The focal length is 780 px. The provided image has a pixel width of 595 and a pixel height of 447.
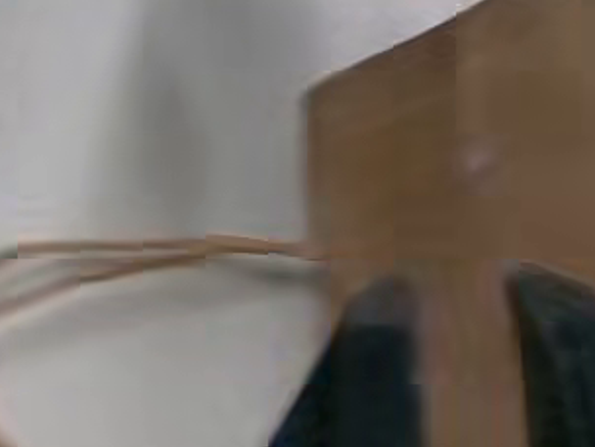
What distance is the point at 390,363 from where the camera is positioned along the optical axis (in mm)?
72

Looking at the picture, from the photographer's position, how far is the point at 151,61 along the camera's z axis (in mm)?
273

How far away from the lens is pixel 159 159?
249mm

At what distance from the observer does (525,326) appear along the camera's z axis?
78 millimetres

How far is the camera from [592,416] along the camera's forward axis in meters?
0.064

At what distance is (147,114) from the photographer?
0.850 feet

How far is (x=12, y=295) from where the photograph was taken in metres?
0.215
